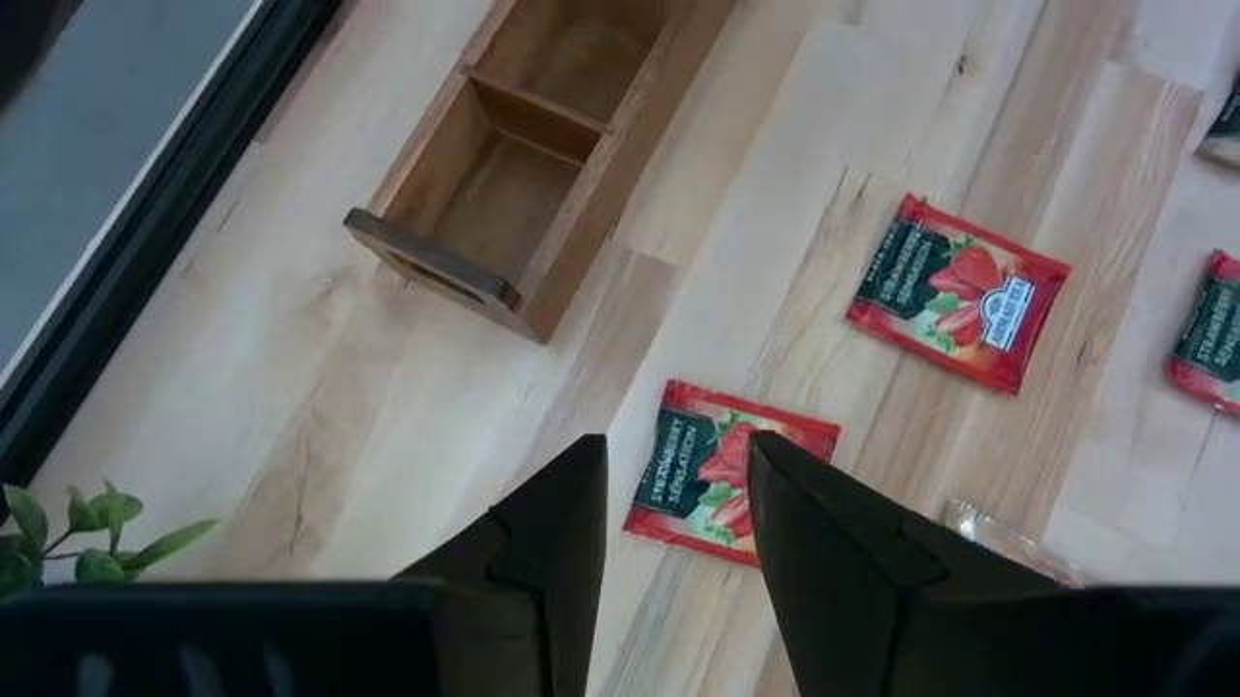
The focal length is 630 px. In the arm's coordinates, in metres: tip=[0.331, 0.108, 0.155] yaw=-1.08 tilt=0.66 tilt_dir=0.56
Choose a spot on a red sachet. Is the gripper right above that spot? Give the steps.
Red sachet: pixel (719, 471)
Where the gripper would land: (671, 518)
Error right in the picture ≈ 0.020 m
Error up in the picture ≈ 0.018 m
Picture right, in the arm's axes = (cos(yaw), sin(yaw)) = (cos(-1.08), sin(-1.08)) = (0.471, -0.882)
Picture up, in the arm's axes = (-sin(yaw), cos(yaw)) = (0.882, 0.471)
Move = error right · picture right + error up · picture up = 0.020 · (0.471, -0.882) + 0.018 · (0.882, 0.471) = (0.025, -0.009) m
Goal = tip + move = (0.331, 0.108) + (0.025, -0.009) = (0.356, 0.099) m
Distance to move = √(0.025² + (-0.009)²) = 0.027 m
Lined up (within 0.02 m)? 0.027 ≥ 0.02, so no
